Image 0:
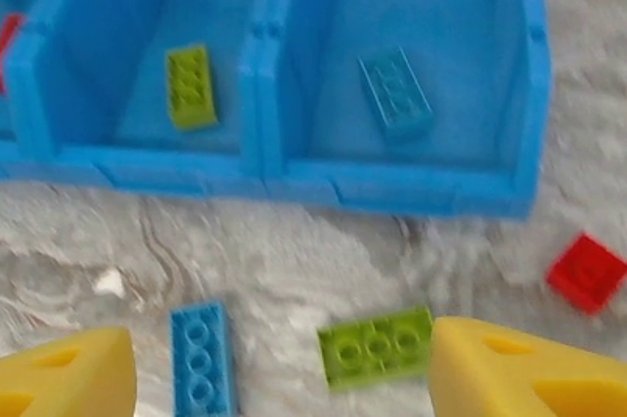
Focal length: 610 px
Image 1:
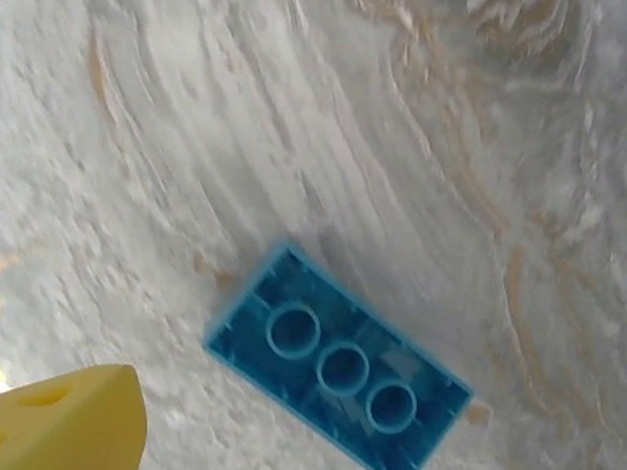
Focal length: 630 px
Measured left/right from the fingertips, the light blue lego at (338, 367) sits 1.1cm left.
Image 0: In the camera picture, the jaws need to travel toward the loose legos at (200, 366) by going down.
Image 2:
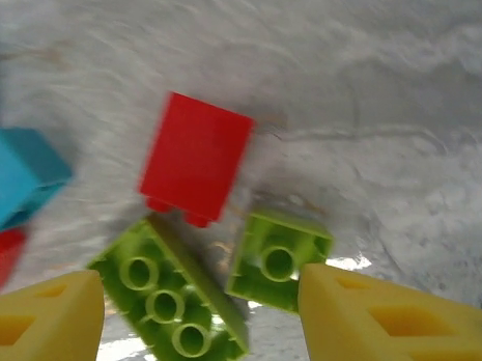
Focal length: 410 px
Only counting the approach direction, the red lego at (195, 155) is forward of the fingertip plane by 5.5cm.
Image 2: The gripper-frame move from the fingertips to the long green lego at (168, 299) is 1.2cm left, 5.5cm down and 4.6cm forward.
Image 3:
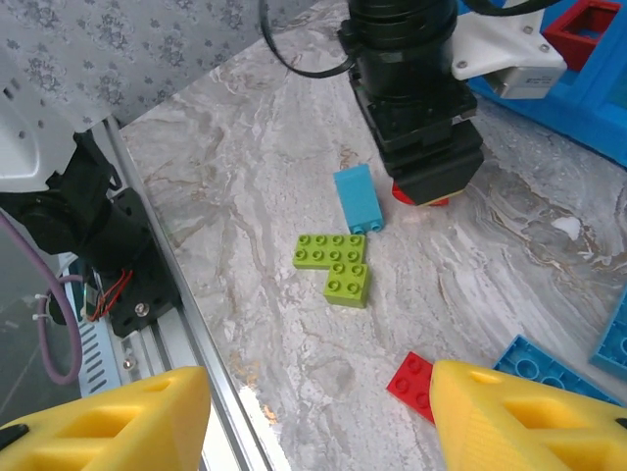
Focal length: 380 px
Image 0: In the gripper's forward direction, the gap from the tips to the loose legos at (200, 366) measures 17.9cm.
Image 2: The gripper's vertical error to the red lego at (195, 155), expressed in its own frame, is 0.5cm up.
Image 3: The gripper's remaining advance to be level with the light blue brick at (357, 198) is 24.8cm.
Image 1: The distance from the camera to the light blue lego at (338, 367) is 15.9cm.
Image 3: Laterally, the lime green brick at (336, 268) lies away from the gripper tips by 1.8cm right.
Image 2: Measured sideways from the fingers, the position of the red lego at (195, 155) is 0.1cm left.
